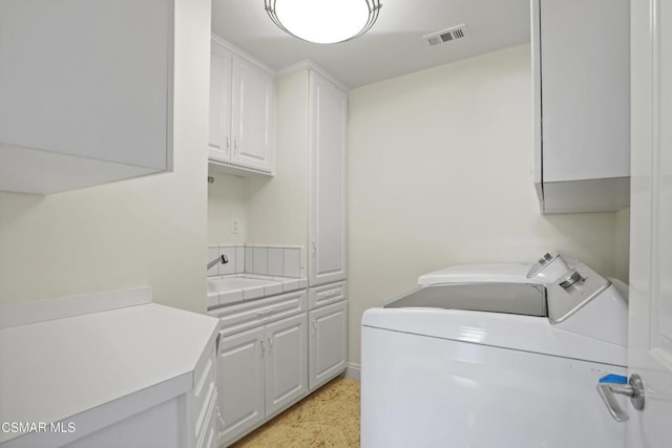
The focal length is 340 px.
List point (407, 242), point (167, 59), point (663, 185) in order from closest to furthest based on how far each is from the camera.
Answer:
1. point (663, 185)
2. point (167, 59)
3. point (407, 242)

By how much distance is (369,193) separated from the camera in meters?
2.84

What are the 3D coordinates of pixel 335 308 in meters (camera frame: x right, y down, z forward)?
(0.00, 0.69, 2.74)

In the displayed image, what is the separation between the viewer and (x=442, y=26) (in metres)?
2.05

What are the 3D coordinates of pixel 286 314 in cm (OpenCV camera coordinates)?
(-34, 61, 226)

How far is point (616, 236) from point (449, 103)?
1.37 metres

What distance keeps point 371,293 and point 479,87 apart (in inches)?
69.3

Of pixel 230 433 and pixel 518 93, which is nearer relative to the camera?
pixel 230 433

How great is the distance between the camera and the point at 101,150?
2.01ft

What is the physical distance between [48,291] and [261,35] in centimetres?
182

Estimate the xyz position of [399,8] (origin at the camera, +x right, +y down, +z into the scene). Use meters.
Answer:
(0.35, -1.19, 1.87)

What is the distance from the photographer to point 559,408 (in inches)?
33.2

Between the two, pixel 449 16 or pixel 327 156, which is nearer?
pixel 449 16

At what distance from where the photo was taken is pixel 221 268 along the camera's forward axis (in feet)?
8.46

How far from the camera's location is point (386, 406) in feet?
3.61

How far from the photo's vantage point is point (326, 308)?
263cm

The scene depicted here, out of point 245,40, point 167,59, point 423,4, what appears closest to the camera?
point 167,59

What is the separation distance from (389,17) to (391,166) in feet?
3.59

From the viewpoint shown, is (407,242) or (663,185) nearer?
(663,185)

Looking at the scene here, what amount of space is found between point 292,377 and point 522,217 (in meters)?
1.89

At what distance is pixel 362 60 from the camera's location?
2.46 m

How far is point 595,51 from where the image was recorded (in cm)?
94

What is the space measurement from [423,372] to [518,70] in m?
2.16
